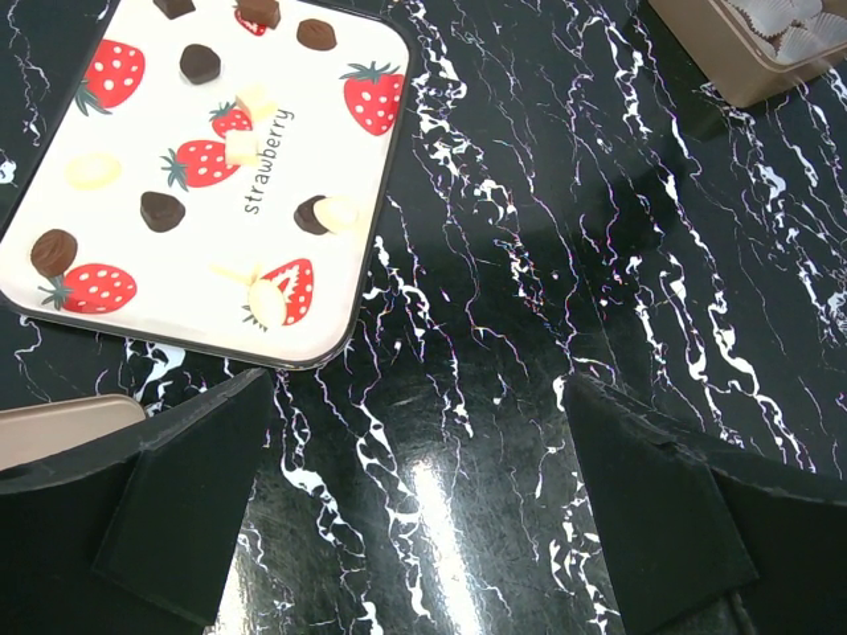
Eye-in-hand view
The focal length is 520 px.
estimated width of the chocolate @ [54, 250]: 33 mm
